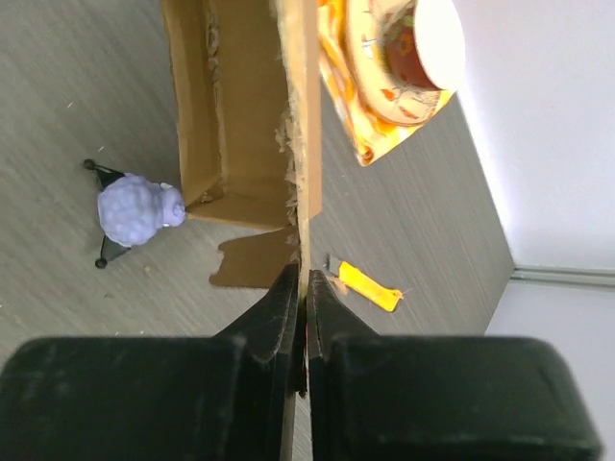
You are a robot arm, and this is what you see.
For this image, is pixel (592, 436) less than 1 cm away from the camera?
no
Is pixel (25, 126) in front of pixel (129, 13), as seen from the camera?
yes
What's the depth to pixel (544, 289)?
75.1 cm
Could you estimate how far pixel (455, 144) is from the camera?
62.8 cm
Please report the distance between the lens and pixel (508, 27).
55.6 cm
From where this photo was taken, how far away is pixel (422, 230)?
55.8 cm
